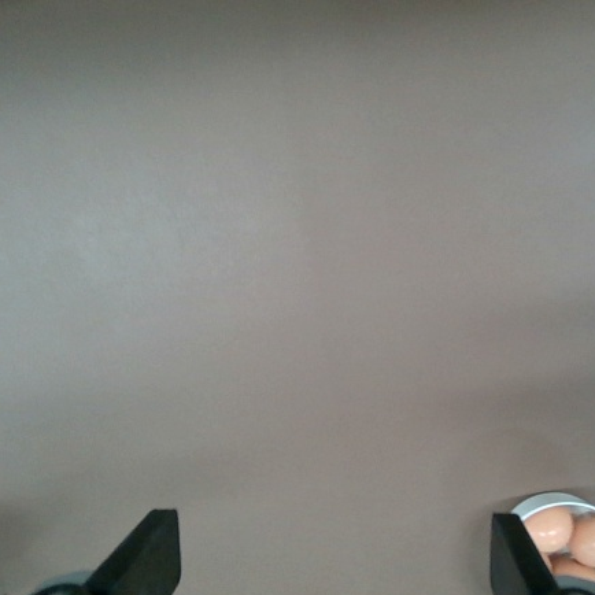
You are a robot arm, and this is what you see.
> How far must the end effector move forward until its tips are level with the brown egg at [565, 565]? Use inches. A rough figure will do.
Close to 11 inches.
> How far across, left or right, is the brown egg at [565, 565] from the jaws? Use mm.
Best guess: 182 millimetres to the right.
